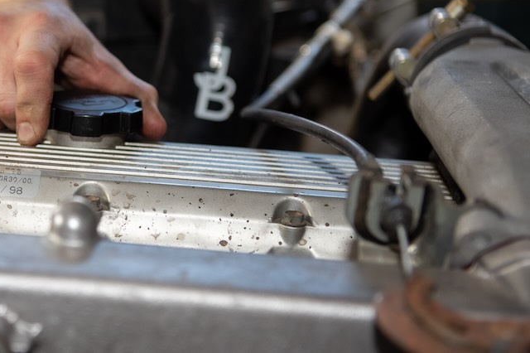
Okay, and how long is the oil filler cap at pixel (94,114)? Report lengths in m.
approximately 0.065 metres
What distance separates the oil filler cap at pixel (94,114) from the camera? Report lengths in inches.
approximately 38.8 inches
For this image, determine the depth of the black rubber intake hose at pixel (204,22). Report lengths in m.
approximately 1.142 metres
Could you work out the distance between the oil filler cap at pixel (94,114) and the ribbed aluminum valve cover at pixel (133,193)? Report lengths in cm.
approximately 8.6 centimetres
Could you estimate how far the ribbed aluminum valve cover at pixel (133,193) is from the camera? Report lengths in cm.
approximately 91.9 centimetres
